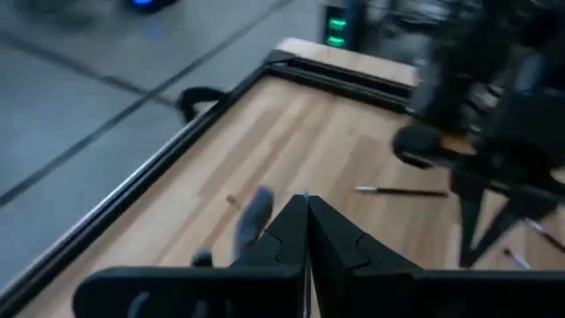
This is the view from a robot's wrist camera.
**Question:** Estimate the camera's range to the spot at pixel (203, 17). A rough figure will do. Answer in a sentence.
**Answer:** In this image, the depth of the spot at pixel (203, 17) is roughly 2.9 m.

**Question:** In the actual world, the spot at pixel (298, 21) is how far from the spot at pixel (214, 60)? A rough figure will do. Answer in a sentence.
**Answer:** distance from the spot at pixel (298, 21) to the spot at pixel (214, 60) is roughly 1.0 m

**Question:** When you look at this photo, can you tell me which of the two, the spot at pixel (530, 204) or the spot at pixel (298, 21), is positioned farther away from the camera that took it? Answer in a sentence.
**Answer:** In terms of distance to the camera, between the spot at pixel (530, 204) and the spot at pixel (298, 21) the larger belongs to the spot at pixel (298, 21).

